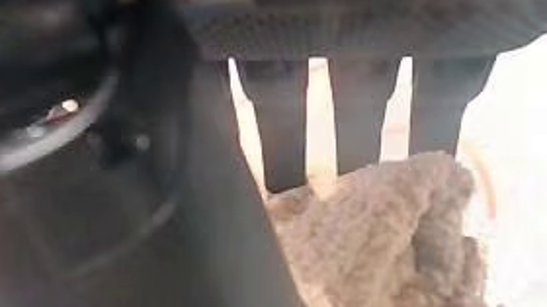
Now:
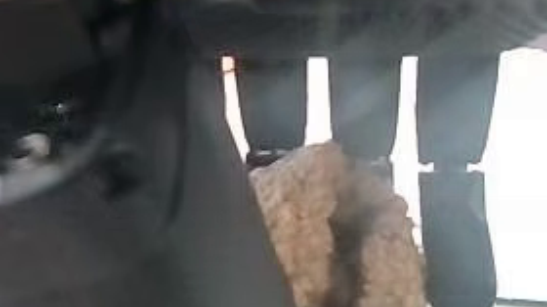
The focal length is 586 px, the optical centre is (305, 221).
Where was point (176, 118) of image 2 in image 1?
on the gripper
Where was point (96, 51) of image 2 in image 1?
on the gripper
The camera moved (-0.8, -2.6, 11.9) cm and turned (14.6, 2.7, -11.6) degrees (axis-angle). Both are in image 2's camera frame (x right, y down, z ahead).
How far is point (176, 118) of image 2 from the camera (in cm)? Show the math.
In image 1: it moves with the camera, so can't triangulate
Depth by eye ≈ 5.4 cm
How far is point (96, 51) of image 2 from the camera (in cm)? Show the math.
In image 1: it moves with the camera, so can't triangulate
Depth by eye ≈ 5.2 cm
